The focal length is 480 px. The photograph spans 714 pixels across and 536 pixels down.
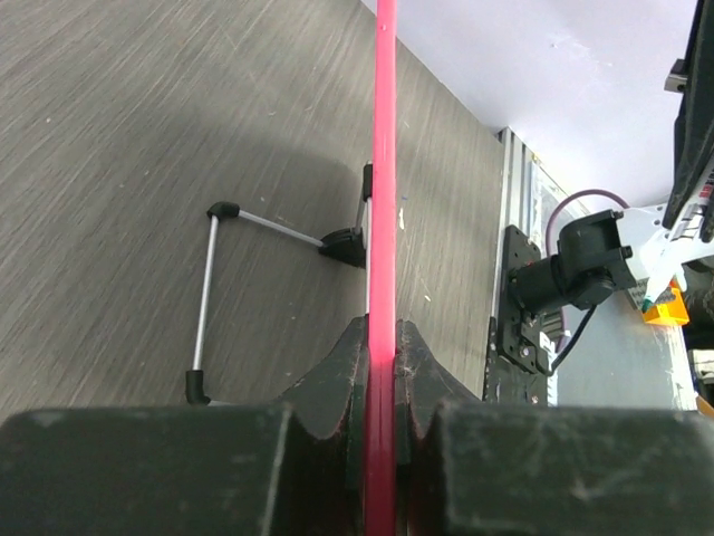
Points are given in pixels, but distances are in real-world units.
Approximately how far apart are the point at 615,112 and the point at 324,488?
0.80m

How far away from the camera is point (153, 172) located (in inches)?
14.01

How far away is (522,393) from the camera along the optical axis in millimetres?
533

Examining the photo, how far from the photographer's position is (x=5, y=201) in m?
0.29

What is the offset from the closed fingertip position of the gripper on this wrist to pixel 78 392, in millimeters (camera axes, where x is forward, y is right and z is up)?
(129, -163, -51)

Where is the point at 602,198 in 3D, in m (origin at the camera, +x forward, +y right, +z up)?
(0.828, 0.438, 0.124)

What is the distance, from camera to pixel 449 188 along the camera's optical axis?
597 mm

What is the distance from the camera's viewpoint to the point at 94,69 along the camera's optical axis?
14.09 inches

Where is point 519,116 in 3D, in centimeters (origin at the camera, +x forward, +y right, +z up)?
(74.6, 25.7, 23.9)

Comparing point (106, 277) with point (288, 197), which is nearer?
point (106, 277)

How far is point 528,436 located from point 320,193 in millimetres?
432

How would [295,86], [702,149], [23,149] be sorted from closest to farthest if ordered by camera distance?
[702,149] < [23,149] < [295,86]

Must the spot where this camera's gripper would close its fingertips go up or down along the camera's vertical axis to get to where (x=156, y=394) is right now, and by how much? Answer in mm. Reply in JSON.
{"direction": "down", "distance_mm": 59}

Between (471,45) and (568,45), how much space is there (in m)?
0.13

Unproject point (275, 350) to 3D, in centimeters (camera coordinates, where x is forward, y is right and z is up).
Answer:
(36.4, -6.1, -6.1)

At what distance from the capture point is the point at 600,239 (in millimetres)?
493

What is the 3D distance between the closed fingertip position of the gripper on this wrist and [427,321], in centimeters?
34.1

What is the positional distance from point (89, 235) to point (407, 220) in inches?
12.08

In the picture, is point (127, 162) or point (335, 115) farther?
point (335, 115)

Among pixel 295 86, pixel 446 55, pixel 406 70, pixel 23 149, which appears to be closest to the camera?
pixel 23 149

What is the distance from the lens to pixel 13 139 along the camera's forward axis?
30.7 centimetres

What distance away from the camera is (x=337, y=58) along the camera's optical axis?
0.55 metres

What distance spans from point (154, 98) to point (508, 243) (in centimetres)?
44.1

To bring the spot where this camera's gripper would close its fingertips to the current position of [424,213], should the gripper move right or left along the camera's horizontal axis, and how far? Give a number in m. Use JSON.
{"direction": "right", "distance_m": 0.070}

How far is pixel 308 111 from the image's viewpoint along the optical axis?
48.6cm

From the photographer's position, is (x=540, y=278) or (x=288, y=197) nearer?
(x=288, y=197)

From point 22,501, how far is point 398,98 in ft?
2.02
